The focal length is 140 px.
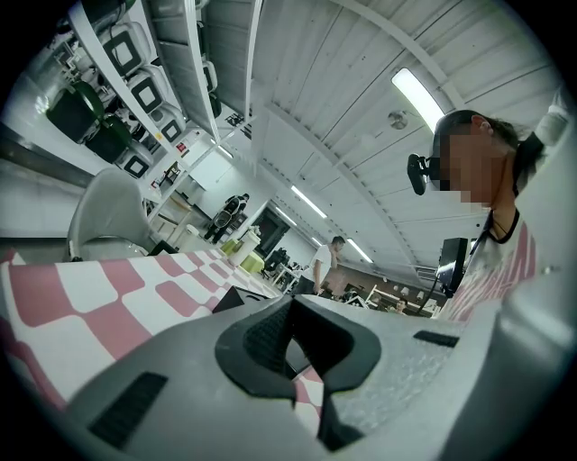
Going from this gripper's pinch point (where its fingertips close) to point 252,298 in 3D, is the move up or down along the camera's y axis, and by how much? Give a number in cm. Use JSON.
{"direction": "down", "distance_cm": 10.8}

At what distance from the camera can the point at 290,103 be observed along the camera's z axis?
182.3cm

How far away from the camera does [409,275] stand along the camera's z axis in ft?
10.789

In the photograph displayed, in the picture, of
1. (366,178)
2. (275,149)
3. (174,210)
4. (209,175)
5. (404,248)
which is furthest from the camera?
(209,175)

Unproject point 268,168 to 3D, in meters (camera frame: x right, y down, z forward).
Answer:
(-0.676, -1.921, 4.054)

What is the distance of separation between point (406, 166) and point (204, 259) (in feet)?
8.075

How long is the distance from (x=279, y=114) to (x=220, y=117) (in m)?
1.224

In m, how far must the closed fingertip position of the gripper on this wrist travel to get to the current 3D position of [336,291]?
5.078

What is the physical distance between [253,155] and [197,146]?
8.855 feet

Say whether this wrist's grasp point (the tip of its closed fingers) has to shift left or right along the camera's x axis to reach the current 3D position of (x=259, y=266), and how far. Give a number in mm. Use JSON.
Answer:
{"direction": "left", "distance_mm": 438}

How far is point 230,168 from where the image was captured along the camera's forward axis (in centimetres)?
448.8

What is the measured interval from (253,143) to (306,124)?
1.690 m

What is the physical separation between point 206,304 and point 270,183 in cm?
485.9

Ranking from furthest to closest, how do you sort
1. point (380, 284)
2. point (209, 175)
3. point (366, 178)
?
point (209, 175) > point (380, 284) > point (366, 178)

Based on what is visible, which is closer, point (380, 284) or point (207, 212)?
point (380, 284)

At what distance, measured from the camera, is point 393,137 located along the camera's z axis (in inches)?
51.58

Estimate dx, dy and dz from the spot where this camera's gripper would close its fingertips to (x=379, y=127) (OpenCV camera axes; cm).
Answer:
(116.0, -139.3, 122.9)

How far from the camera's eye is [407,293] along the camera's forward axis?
283.5 centimetres

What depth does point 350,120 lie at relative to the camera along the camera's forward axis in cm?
152.6

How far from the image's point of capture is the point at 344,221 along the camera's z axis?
157.65 inches

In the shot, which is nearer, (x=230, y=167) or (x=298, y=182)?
(x=298, y=182)

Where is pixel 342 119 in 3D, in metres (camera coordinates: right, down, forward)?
(0.764, -1.611, 1.590)

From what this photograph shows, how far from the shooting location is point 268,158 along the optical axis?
3.895 meters

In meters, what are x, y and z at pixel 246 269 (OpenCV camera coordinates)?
(-0.572, 0.536, 1.724)

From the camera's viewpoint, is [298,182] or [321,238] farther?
[321,238]

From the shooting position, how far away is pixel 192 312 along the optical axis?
20.4cm

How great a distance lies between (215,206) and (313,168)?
11.545ft
